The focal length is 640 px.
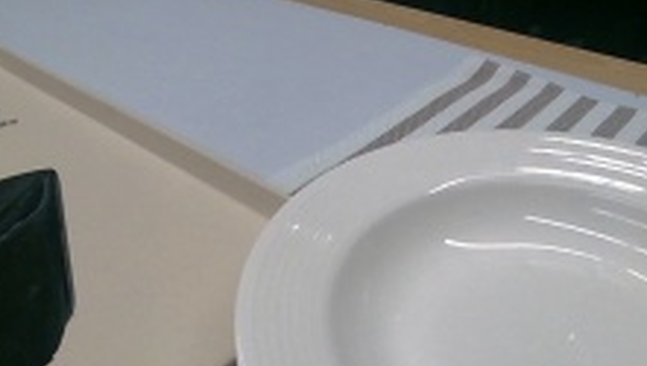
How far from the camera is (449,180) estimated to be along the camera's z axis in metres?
0.27

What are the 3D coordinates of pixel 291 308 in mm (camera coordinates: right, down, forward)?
(-10, 40, 206)

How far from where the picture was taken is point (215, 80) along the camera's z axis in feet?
1.42

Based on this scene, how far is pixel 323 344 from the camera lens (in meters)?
0.20

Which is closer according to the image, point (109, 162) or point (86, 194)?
point (86, 194)

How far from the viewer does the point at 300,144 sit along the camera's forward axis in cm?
35.6

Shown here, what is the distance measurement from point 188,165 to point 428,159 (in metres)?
0.13

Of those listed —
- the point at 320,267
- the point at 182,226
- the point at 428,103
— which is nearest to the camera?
the point at 320,267

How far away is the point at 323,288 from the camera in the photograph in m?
0.22

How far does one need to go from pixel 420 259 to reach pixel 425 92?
182 millimetres

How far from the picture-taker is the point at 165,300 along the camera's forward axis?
0.826ft

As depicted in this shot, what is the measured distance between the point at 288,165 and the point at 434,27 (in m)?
0.26

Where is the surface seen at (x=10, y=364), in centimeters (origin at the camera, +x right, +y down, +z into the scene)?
(-3.6, 2.1, 7.3)

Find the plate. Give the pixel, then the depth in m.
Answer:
(548, 326), 0.231 m

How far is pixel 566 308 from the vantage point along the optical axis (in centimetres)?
23.7

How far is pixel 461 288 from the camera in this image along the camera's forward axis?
247mm

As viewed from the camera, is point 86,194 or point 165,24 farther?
point 165,24

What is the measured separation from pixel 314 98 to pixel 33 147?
170 millimetres
